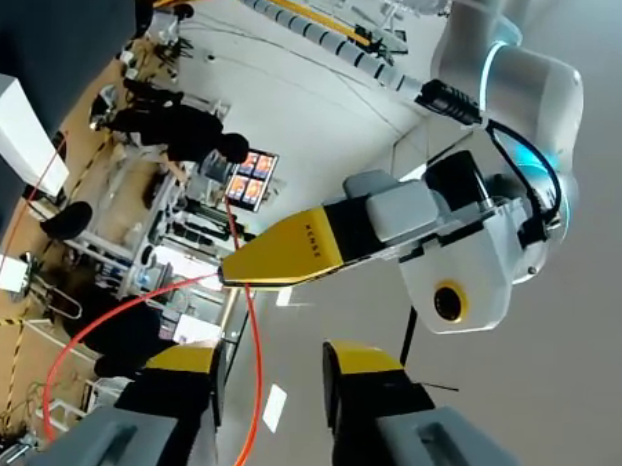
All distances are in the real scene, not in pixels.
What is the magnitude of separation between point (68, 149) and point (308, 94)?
2.290 m

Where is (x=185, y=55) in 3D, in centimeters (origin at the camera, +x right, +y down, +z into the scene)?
(-127.0, -186.3, 242.7)

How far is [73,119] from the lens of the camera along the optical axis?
1.304m

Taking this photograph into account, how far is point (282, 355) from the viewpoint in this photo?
12.880 ft

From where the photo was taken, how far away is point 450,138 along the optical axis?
2.198 m

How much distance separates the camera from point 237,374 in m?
5.197

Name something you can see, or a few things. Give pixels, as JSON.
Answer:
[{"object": "red strap", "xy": [258, 383]}]

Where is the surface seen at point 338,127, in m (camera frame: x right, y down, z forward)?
(0.333, -1.187, 3.144)

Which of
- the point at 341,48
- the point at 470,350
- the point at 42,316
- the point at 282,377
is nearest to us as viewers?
the point at 341,48

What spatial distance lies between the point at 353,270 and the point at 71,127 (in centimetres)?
288.6

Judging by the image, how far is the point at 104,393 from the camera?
3069 millimetres

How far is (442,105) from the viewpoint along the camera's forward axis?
0.360ft

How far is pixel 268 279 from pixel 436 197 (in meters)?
0.112

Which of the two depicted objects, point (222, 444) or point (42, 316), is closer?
point (42, 316)

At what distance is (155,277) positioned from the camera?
10.037 ft

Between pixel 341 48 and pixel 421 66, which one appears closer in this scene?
pixel 341 48

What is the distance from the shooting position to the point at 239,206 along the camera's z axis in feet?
8.326

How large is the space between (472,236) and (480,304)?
0.039 metres
